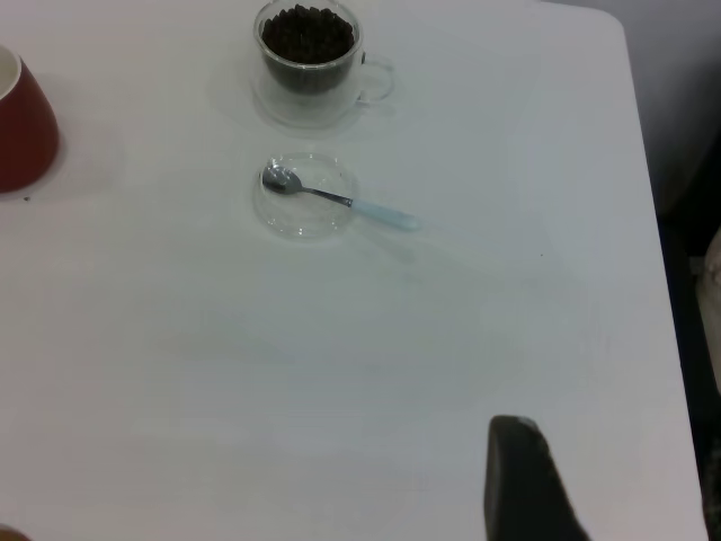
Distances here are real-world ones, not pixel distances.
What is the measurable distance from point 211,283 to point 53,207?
0.462 feet

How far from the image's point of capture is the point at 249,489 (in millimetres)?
448

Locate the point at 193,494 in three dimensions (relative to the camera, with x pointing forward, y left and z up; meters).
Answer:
(0.444, 0.104, -0.140)

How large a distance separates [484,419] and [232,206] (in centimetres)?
25.8

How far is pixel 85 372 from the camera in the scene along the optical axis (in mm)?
477

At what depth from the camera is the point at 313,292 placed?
52.4 cm

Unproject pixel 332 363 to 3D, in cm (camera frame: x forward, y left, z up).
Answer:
(49.7, 1.5, -6.3)

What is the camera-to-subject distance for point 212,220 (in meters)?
0.548

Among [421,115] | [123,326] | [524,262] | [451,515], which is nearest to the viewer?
[451,515]

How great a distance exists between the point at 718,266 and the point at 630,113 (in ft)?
1.116

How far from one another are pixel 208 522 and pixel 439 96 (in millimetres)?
417

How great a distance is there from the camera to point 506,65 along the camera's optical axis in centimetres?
66.4

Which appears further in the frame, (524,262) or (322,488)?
(524,262)

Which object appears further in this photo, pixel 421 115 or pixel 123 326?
pixel 421 115

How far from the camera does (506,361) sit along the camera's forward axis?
0.510 meters

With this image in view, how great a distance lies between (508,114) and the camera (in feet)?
2.077

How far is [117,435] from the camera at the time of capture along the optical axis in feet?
1.504

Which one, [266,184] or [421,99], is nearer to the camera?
[266,184]

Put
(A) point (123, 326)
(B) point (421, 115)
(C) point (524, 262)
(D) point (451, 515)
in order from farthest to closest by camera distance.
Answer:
1. (B) point (421, 115)
2. (C) point (524, 262)
3. (A) point (123, 326)
4. (D) point (451, 515)

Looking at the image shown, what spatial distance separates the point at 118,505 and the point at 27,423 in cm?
8.5

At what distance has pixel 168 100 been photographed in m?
0.605

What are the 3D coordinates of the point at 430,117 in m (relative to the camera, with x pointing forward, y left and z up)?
(0.623, -0.070, 0.145)

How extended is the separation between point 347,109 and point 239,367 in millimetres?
264
